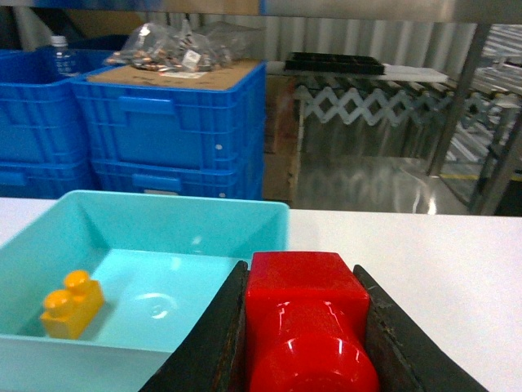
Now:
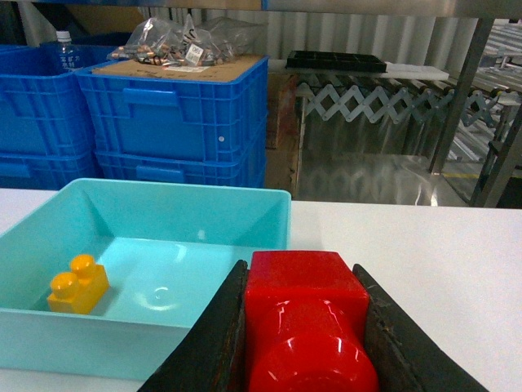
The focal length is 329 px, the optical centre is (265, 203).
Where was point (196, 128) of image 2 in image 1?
[193, 136]
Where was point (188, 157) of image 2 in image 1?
[185, 165]
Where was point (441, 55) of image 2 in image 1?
[440, 56]
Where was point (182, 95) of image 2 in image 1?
[179, 103]
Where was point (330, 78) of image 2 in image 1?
[329, 81]
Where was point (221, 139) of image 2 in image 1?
[218, 147]
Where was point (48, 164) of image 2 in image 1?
[43, 172]
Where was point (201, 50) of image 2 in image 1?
[198, 55]
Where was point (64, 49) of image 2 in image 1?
[59, 54]
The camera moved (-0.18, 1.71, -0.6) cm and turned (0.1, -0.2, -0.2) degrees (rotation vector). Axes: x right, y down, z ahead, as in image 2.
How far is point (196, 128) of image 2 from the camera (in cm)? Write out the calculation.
Match in image 1: (193, 136)
Lens distortion: small
Corrected for the turn = (193, 136) rotated by (-0.1, 0.2, 0.2) degrees = (194, 136)
Parallax in y = 136 - 128 = 8 px, too small to triangulate
Depth ≈ 63.1 cm
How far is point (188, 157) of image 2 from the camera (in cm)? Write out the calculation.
Match in image 1: (185, 165)
Lens distortion: small
Corrected for the turn = (185, 165) rotated by (-0.1, 0.2, 0.2) degrees = (186, 165)
Parallax in y = 165 - 157 = 8 px, too small to triangulate
Depth ≈ 66.6 cm
